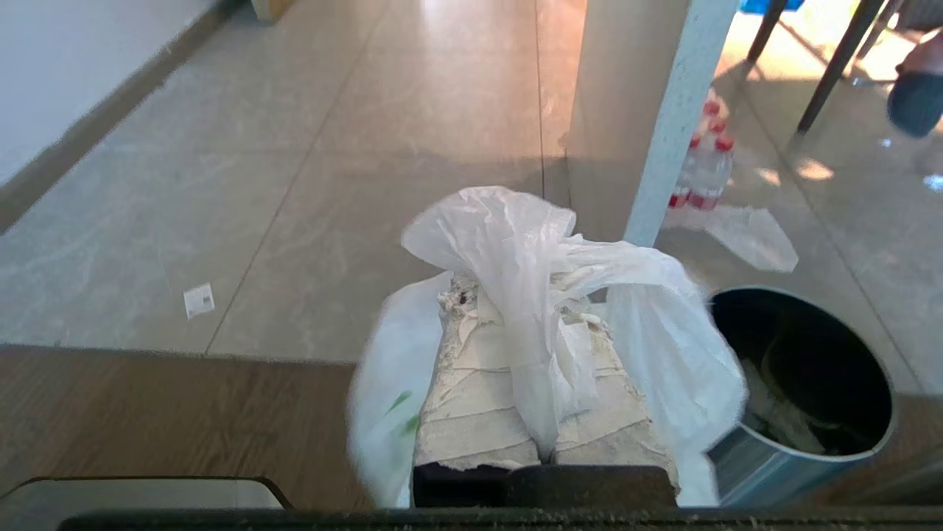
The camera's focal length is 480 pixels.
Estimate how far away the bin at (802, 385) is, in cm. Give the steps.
Real size ≈ 21.1 cm
Endpoints: (801, 493), (804, 301)
Size in the image = √((804 − 801)² + (493 − 301)²) = 192 px
Depth = focal length × real size ÷ size in the image = 480 × 21.1 ÷ 192 = 52.8 cm
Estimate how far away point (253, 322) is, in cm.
91.5
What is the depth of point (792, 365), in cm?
58.6
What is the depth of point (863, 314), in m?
0.95
